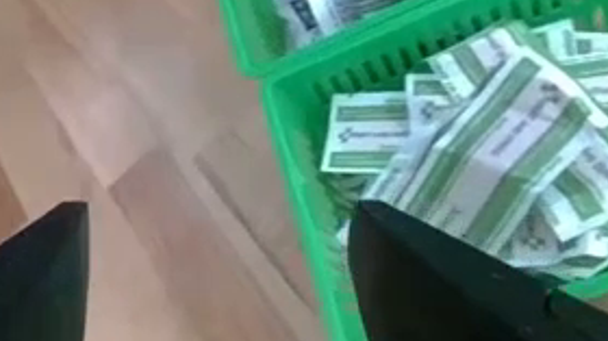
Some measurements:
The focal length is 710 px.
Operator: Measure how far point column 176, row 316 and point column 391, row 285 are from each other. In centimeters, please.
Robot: About 23.0 cm apart.
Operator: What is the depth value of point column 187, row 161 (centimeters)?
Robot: It's roughly 34.1 cm from the lens.
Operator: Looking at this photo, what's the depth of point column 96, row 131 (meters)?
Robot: It's 0.368 m away.
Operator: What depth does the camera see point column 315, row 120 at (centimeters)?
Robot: The camera is 29.0 cm from point column 315, row 120.
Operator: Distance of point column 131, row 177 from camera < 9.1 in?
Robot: no
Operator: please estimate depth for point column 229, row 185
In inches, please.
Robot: 13.0 in, roughly.
